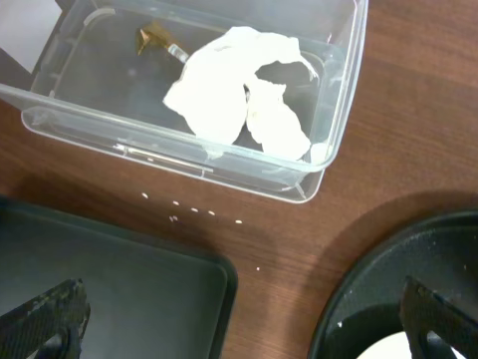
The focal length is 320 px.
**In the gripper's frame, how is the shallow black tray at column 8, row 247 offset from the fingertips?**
23.5 cm to the left / 12.7 cm down / 18.3 cm forward

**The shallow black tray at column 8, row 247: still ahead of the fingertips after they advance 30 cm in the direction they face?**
no

